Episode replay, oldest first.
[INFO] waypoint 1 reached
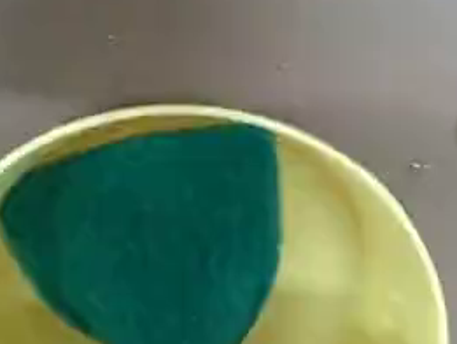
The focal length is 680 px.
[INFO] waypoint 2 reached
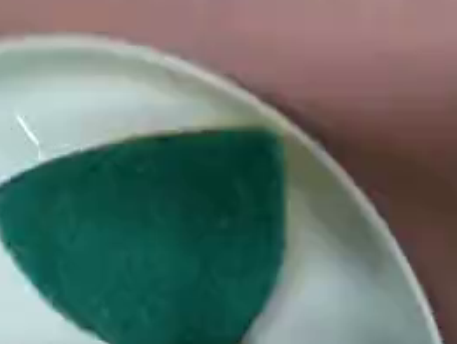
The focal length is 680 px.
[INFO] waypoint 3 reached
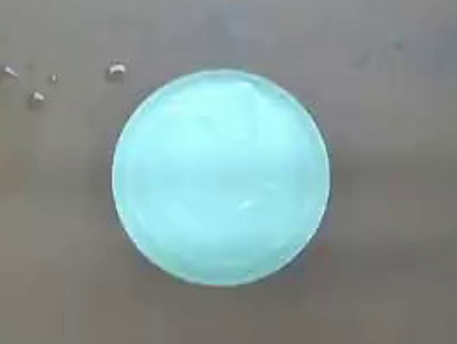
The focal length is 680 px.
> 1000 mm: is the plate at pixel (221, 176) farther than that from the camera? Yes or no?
No.
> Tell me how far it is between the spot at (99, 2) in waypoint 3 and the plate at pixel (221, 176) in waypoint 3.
roughly 179 mm
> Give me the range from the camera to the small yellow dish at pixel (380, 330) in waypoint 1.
175 mm.
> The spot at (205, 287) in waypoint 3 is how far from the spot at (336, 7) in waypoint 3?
I get 267 mm.
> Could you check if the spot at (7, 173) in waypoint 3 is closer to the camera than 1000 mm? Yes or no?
Yes.
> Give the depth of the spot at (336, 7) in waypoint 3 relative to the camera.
The camera is 568 mm from the spot at (336, 7) in waypoint 3.
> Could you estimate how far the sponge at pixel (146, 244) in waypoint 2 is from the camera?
I'd say 131 mm.
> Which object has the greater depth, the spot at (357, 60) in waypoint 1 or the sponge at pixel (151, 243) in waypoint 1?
The spot at (357, 60) in waypoint 1 is deeper.
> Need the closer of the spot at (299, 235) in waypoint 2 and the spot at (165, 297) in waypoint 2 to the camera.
Pretty sure it's the spot at (165, 297) in waypoint 2.
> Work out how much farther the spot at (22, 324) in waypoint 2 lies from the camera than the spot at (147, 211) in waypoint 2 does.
Roughly 54 mm farther from the camera.
